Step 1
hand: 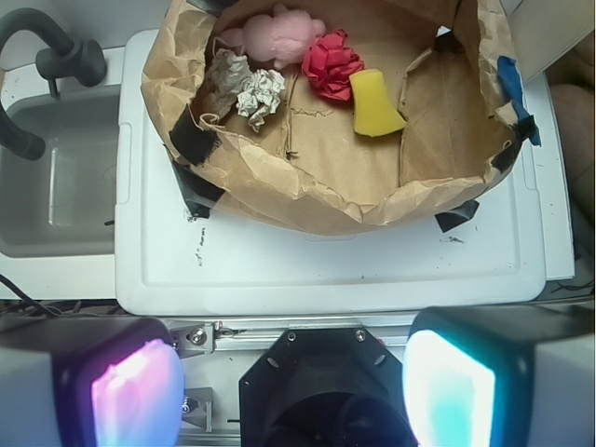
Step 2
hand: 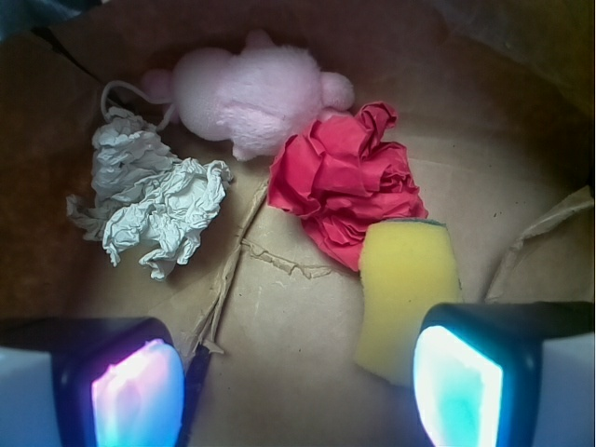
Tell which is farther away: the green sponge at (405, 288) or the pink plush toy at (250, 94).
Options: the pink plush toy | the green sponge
the pink plush toy
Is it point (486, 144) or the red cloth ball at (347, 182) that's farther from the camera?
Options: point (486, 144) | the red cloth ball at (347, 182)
point (486, 144)
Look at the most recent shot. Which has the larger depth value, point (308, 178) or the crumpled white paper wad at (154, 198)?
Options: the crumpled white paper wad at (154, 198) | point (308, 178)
the crumpled white paper wad at (154, 198)
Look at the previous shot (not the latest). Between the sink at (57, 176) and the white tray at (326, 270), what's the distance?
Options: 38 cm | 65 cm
38 cm
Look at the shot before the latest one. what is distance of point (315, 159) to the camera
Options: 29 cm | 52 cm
29 cm
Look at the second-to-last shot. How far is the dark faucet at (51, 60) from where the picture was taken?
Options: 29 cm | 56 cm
29 cm
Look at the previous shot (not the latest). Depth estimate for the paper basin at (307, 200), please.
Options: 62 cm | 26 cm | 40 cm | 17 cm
17 cm
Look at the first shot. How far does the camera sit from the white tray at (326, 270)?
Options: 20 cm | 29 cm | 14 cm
29 cm
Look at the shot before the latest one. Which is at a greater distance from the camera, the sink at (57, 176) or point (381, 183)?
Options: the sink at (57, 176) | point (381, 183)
the sink at (57, 176)
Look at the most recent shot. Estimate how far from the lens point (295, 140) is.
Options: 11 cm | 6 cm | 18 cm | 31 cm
11 cm
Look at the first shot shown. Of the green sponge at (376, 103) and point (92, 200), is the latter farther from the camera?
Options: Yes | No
Yes
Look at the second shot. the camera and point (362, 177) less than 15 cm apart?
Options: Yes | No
Yes
